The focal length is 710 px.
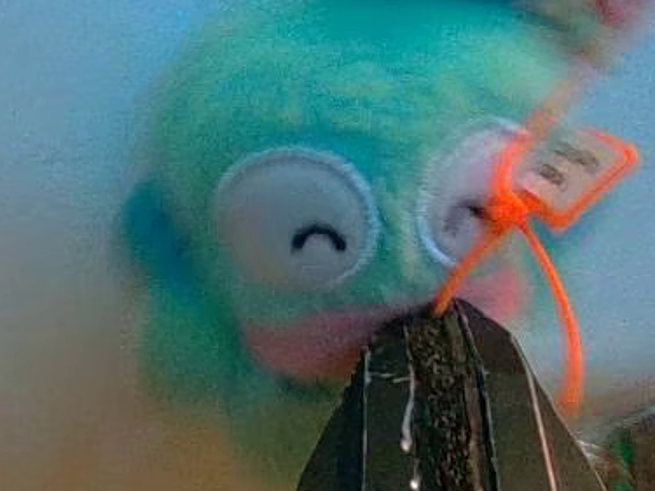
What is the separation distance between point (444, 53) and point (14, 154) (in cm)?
7.2

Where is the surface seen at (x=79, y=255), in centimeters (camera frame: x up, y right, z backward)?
(-0.2, -4.3, -12.4)

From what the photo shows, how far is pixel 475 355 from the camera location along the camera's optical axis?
8.5cm

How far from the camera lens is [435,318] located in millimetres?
90

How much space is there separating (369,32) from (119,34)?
0.042 metres

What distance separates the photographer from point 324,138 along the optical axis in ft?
0.289

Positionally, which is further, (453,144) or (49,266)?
(49,266)

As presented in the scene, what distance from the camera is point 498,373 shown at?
8.3 centimetres

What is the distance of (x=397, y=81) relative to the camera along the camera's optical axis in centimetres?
9.0

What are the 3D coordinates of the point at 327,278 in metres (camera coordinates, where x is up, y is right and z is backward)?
(-0.004, 0.000, -0.096)

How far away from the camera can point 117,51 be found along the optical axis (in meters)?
0.112

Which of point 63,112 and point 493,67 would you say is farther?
point 63,112

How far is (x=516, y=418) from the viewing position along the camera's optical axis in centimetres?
7.8

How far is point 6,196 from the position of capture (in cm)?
12.1

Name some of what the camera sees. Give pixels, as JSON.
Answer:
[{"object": "small tag", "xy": [572, 170]}]

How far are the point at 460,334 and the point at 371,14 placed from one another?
1.71 inches

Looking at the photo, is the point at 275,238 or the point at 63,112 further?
the point at 63,112

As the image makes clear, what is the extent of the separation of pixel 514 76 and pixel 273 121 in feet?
0.111
